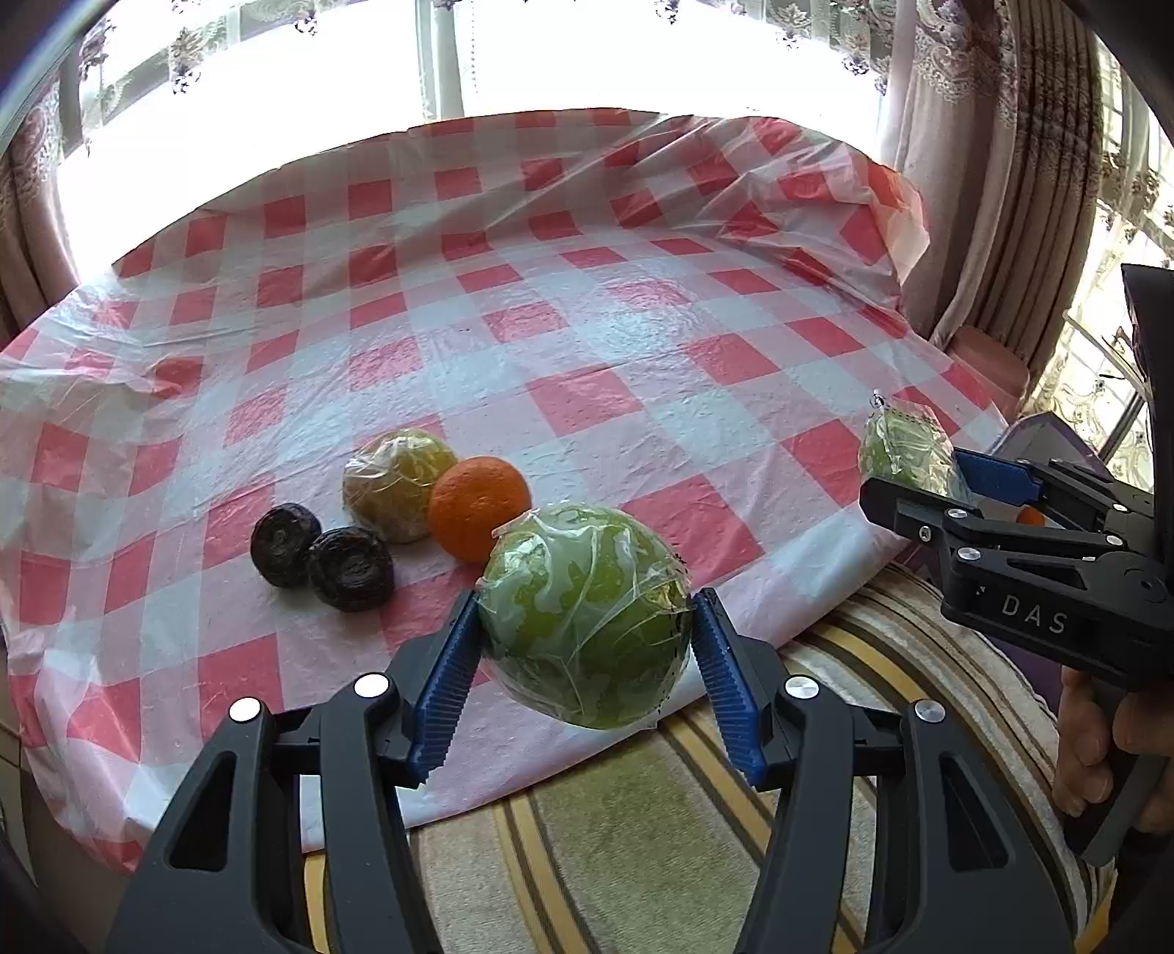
From the camera, how far is the dark round fruit at [283, 534]? Use a full sentence.
Answer: From the viewpoint of this photo, the dark round fruit at [283, 534] is 7.0 inches away.
Check whether the yellow-green fruit at [585, 597] measures more than 1.3 inches from side to side.
Answer: Yes.
Depth to the yellow-green fruit at [585, 597], please. Use a full sentence.
Answer: The range from the camera to the yellow-green fruit at [585, 597] is 3.8 inches.
Give me the range from the camera to the striped cloth at [637, 849]. Use a full sentence.
Answer: The striped cloth at [637, 849] sits 4.4 inches from the camera.
